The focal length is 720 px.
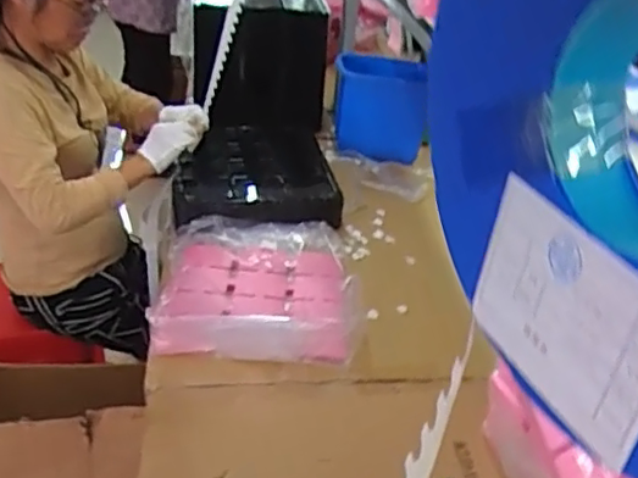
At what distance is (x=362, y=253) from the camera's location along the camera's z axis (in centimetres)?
146.2

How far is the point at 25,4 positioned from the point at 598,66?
1270 mm

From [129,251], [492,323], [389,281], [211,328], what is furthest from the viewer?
[129,251]

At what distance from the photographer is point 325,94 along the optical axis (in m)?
2.293

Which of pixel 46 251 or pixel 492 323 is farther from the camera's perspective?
pixel 46 251

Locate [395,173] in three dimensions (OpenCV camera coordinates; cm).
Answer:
(18.2, -15.4, 170.1)

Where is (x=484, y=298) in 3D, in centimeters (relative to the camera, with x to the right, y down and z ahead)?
(6.1, 2.2, 26.3)

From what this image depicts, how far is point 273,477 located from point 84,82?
0.894 m

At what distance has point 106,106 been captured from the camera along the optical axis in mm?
1529

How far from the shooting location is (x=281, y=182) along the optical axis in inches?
61.15

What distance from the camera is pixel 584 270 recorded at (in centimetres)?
21.6

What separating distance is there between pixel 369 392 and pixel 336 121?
38.33 inches

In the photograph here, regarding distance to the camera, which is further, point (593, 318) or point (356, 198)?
point (356, 198)

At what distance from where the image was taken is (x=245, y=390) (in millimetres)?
1089

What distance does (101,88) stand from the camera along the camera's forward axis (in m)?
1.493

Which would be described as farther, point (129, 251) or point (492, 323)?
point (129, 251)

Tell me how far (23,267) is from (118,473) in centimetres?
51.9

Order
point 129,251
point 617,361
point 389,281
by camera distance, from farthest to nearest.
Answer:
point 129,251 > point 389,281 > point 617,361

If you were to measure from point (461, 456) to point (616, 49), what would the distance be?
0.864 metres

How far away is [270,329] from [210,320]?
0.088m

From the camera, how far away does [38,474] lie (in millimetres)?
1165

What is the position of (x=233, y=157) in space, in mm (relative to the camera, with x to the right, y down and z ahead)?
(-185, -177, 1597)

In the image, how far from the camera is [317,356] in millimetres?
1130
